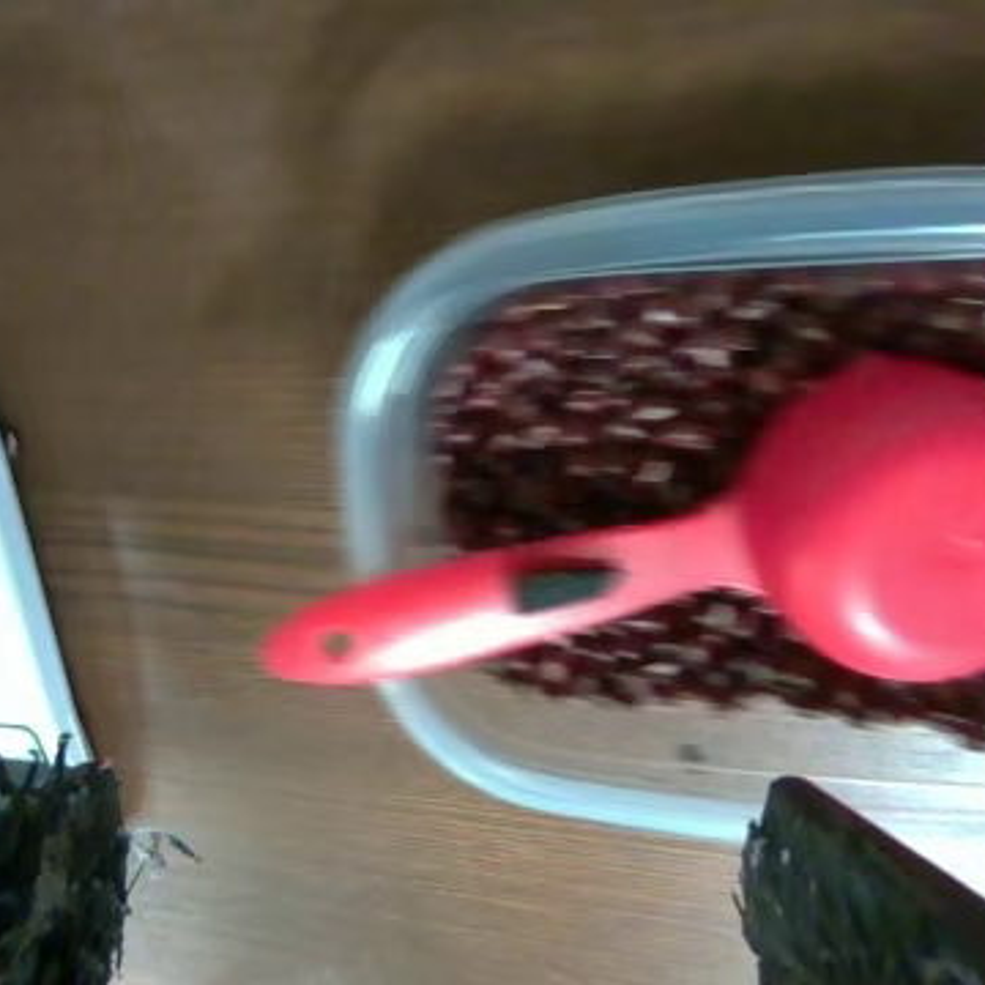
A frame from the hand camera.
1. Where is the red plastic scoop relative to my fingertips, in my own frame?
Travel 7.4cm right, 0.7cm up and 5.7cm forward.
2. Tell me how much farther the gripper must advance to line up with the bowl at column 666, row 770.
Roughly 6.9cm ahead of the tips.
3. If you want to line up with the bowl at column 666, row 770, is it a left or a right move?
Right, that's it.
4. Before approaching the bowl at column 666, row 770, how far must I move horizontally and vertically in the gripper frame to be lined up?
It's 4.4cm right and 5.6cm down.
